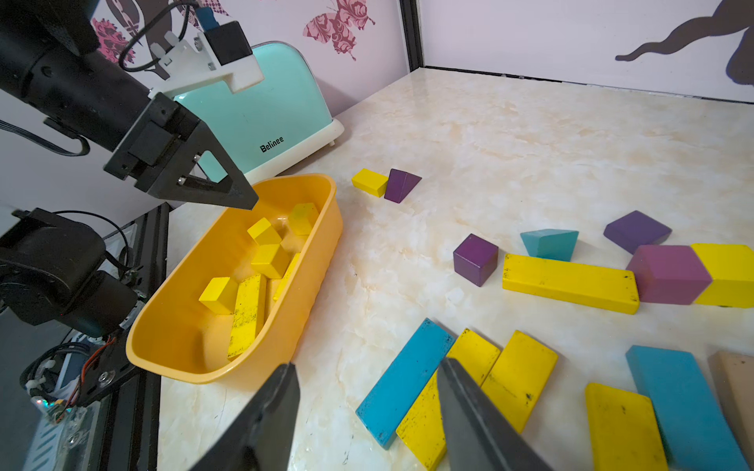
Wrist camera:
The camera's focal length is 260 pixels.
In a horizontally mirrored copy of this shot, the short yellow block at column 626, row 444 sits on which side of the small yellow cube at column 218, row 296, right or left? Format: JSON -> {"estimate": "left"}
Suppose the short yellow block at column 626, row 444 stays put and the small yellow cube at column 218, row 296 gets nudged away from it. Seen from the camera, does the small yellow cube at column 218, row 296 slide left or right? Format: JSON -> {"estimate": "left"}
